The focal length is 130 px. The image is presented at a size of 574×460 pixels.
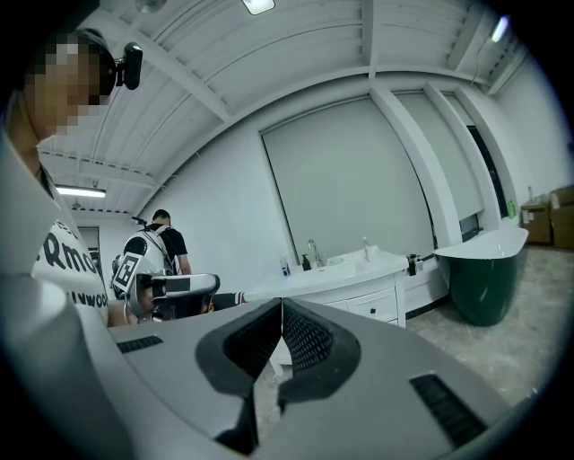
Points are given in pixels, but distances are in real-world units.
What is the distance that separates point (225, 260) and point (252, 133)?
1.592 m

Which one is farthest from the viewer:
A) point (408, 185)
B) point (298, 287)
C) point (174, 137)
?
point (174, 137)

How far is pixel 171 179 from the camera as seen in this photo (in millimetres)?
1960

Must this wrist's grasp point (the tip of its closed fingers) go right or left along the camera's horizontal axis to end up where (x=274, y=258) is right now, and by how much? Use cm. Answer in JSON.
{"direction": "left", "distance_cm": 9.7}

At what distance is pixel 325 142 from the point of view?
4.411 feet

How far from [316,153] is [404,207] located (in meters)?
1.114

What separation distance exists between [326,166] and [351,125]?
62.9 cm

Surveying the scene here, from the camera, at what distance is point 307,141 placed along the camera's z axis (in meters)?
1.405

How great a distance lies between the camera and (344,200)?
4.278ft

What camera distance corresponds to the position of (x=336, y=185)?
52.10 inches

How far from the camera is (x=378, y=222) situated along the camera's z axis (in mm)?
1206

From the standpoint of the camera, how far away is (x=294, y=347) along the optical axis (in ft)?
0.264

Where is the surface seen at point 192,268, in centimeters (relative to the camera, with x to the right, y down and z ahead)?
(-137.3, 54.0, 174.7)

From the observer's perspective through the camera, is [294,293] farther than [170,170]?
No

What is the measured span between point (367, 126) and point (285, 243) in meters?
1.636

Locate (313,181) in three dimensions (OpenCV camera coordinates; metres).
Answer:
(0.304, -0.534, 1.393)

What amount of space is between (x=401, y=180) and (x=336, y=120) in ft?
3.285

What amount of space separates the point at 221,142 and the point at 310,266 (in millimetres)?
1952

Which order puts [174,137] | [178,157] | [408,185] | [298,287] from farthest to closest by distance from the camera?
[178,157] > [174,137] > [408,185] > [298,287]

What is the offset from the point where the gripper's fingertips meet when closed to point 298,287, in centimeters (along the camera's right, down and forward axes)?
(8.0, 26.4, 62.4)

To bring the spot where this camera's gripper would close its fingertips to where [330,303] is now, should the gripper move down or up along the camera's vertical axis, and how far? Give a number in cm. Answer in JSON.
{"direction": "down", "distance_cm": 36.0}

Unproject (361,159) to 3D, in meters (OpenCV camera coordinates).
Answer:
(0.819, -0.770, 1.237)

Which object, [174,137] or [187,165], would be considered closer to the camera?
[174,137]

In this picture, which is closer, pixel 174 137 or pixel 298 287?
pixel 298 287

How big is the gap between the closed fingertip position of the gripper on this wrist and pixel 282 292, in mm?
719

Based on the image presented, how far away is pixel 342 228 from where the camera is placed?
131.5cm

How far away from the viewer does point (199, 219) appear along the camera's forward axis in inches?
66.48
